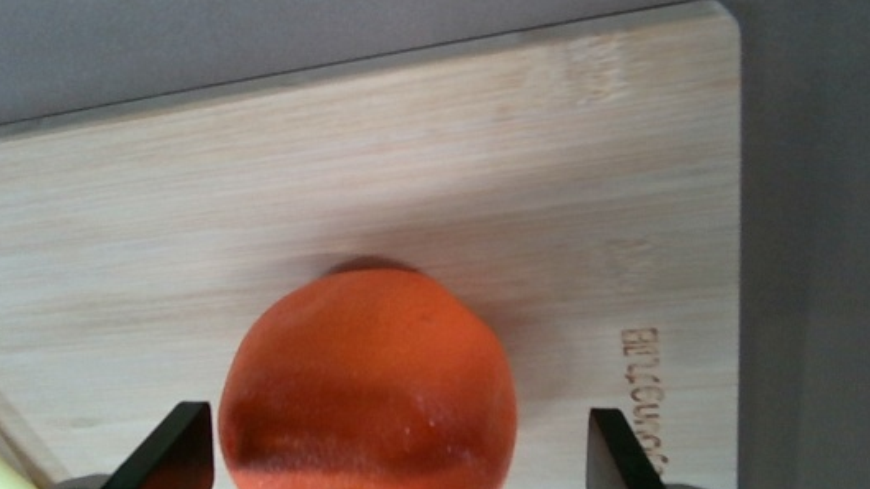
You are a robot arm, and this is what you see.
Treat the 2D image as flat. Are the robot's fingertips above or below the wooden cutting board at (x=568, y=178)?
Below

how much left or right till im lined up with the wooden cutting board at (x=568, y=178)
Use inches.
Right by 1.7 inches

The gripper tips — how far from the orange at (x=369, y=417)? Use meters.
0.034 meters

